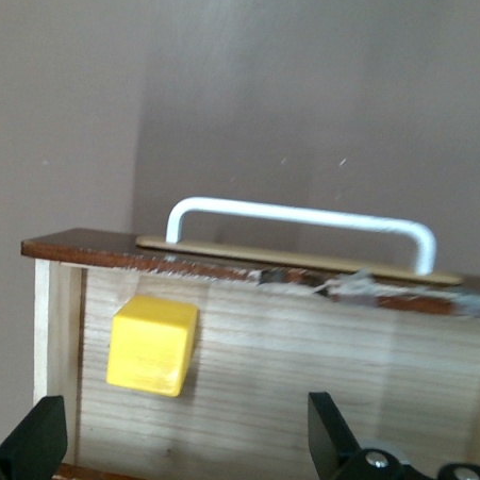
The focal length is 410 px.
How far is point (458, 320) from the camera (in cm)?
28.6
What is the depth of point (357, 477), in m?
0.10
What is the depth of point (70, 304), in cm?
29.6
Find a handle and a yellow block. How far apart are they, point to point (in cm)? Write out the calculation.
Handle: at (241, 208), depth ~ 25.7 cm
Yellow block: at (153, 329), depth ~ 26.0 cm
Offset across the image ~ 9.4 cm
Depth offset = 26.0 - 25.7 = 0.3 cm
Total distance = sqrt(offset across the image**2 + depth offset**2) = sqrt(9.4**2 + 0.3**2) = 9.4 cm
